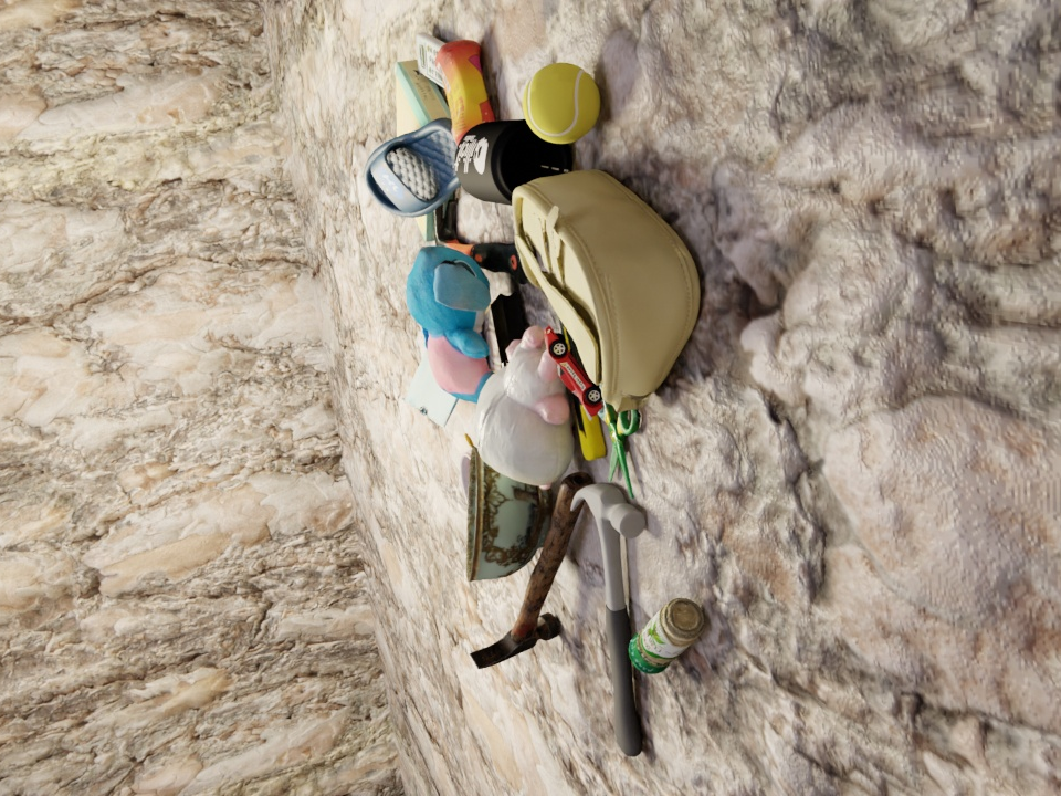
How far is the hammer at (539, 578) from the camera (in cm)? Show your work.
Edges: (586, 473), (483, 668)
Actual size across the view ≈ 25.3 cm
Size in the image = √((586 - 483)² + (668 - 473)²) = 221 px
Focal length ≈ 1010 px
Depth = focal length · actual size / size in the image = 1010 · 25.3 / 221 = 115.6 cm
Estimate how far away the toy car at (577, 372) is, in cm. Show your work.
Edges: (546, 327), (598, 413)
Actual size across the view ≈ 9.2 cm
Size in the image = √((598 - 546)² + (413 - 327)²) = 100 px
Depth = focal length · actual size / size in the image = 1010 · 9.2 / 100 = 92.9 cm
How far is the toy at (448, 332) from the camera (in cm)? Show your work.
Edges: (447, 247), (449, 394)
Actual size across the view ≈ 17.3 cm
Size in the image = √((449 - 447)² + (394 - 247)²) = 147 px
Depth = focal length · actual size / size in the image = 1010 · 17.3 / 147 = 118.9 cm
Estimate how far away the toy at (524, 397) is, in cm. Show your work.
Edges: (530, 326), (530, 485)
Actual size across the view ≈ 16.6 cm
Size in the image = 485 - 326 = 159 px
Depth = focal length · actual size / size in the image = 1010 · 16.6 / 159 = 105.4 cm
